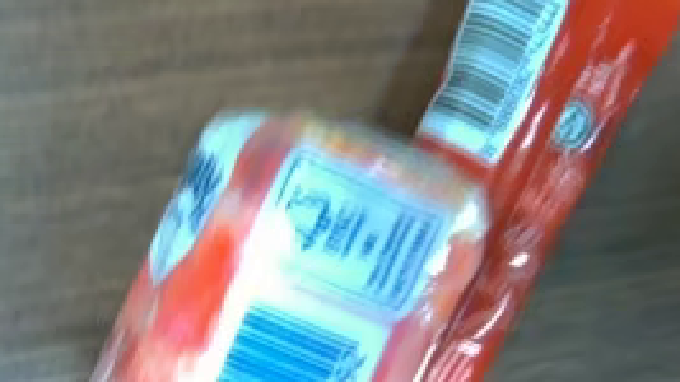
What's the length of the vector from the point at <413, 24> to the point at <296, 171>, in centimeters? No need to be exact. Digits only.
6
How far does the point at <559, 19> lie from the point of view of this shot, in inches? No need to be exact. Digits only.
5
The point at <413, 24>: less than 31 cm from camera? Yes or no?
Yes
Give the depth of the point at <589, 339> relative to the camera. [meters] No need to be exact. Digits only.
0.15
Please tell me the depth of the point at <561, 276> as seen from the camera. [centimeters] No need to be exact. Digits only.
15
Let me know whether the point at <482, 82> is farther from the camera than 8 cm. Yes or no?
Yes
